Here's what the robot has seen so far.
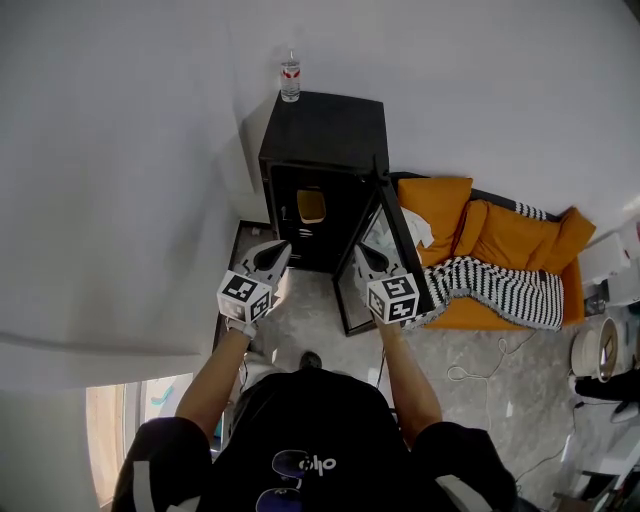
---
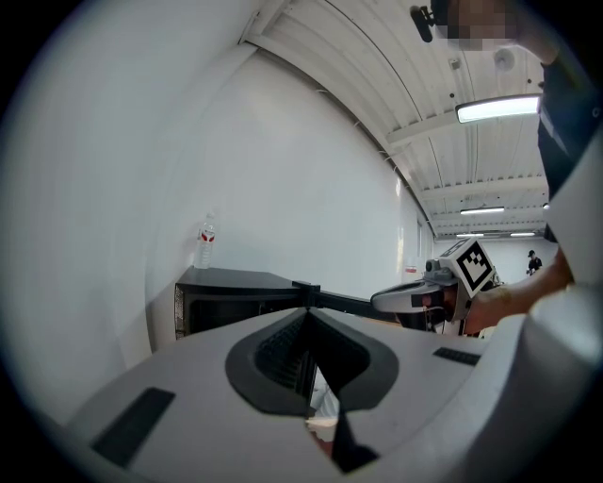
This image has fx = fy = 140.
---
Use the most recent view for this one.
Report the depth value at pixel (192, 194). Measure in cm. The depth is 52.4 cm.
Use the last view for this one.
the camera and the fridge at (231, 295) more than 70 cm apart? no
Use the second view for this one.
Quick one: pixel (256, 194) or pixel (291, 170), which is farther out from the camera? It would be pixel (291, 170).
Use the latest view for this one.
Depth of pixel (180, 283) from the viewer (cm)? Close to 24.1 cm.
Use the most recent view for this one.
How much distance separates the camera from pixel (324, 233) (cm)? Looks like 100.9 cm.
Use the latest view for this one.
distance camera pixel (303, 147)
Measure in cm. About 90.7 cm from the camera.
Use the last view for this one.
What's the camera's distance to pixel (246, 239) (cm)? Maybe 68.0 cm.
